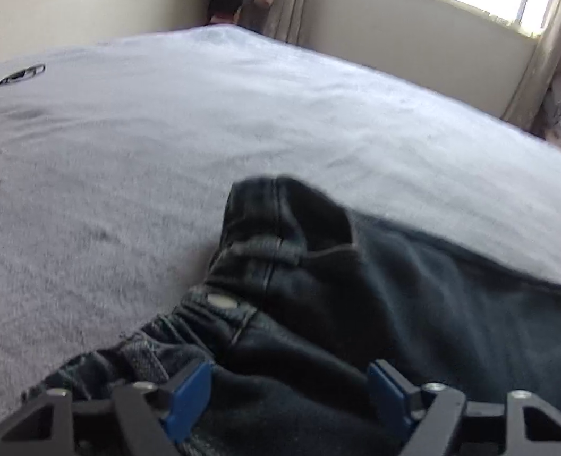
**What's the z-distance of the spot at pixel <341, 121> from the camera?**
25.4 in.

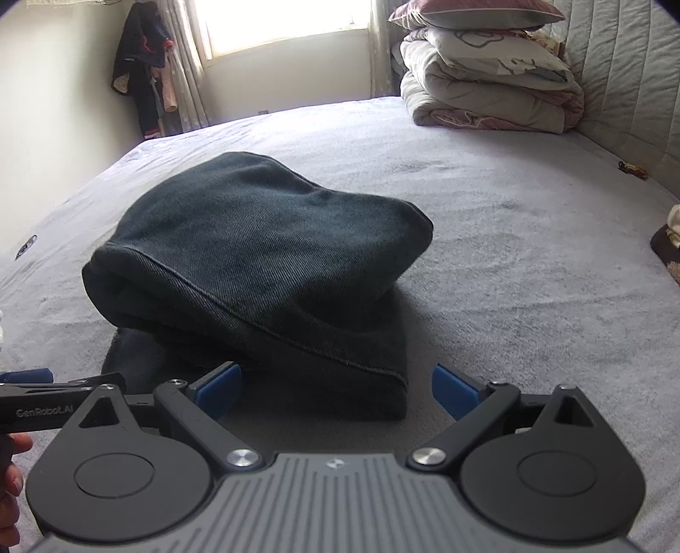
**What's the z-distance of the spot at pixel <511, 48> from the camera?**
21.2 in.

